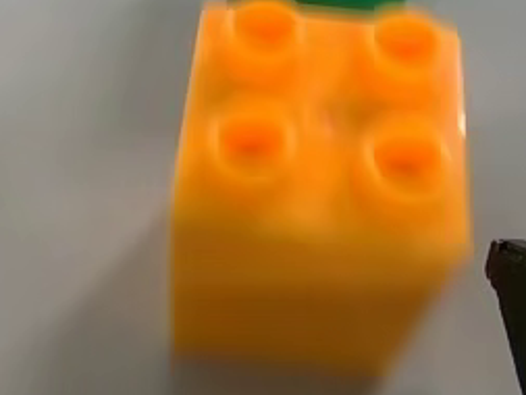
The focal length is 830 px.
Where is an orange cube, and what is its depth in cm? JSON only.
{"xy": [321, 204], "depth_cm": 9.2}
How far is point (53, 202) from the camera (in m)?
0.131
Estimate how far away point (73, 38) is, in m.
0.151
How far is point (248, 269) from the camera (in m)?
0.097
